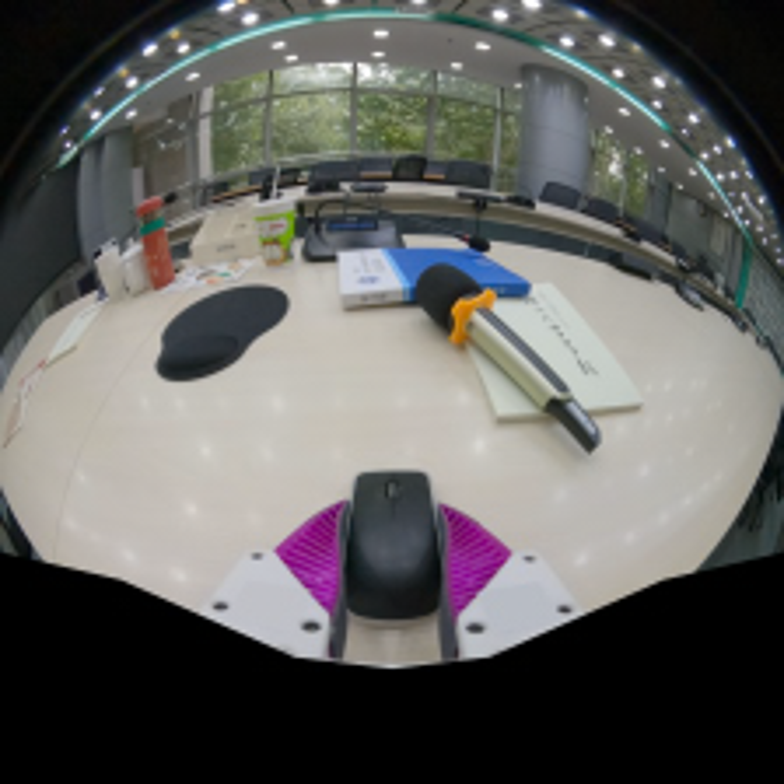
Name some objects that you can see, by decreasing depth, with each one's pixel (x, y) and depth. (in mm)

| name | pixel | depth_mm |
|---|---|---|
| black office chair | [372, 169] | 3585 |
| black office chair | [600, 208] | 2552 |
| black office chair | [558, 194] | 2481 |
| black office chair | [460, 173] | 2470 |
| black office chair | [407, 169] | 2244 |
| blue and white book | [369, 274] | 435 |
| pale green notebook | [544, 320] | 392 |
| black mouse pad | [208, 337] | 335 |
| microphone with foam cover | [446, 292] | 319 |

